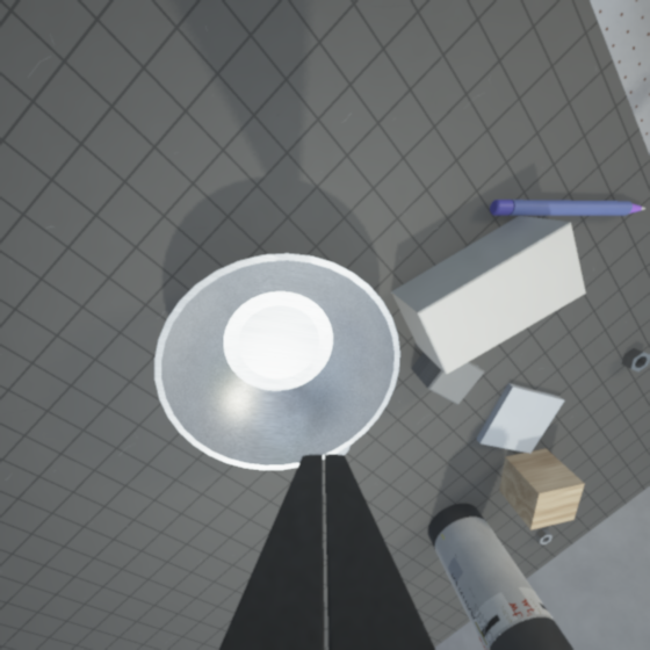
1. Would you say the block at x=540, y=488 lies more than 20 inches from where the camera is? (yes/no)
no
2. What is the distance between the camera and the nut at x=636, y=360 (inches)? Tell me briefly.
11.3 inches, roughly.
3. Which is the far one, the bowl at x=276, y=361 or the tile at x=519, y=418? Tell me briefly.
The tile sits farther back.
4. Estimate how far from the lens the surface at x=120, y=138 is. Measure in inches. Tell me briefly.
The camera is 6.8 inches from the surface at x=120, y=138.
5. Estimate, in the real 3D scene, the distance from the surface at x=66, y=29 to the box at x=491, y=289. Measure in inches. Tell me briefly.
Best guess: 9.4 inches.
